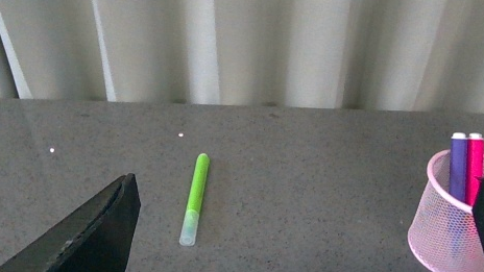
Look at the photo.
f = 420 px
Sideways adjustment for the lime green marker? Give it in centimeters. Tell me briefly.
Should be 8.6 centimeters to the left.
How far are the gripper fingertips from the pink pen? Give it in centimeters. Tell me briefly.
roughly 32.1 centimeters
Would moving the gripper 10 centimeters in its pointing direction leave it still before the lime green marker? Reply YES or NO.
YES
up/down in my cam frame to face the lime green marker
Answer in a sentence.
Move the hand down.
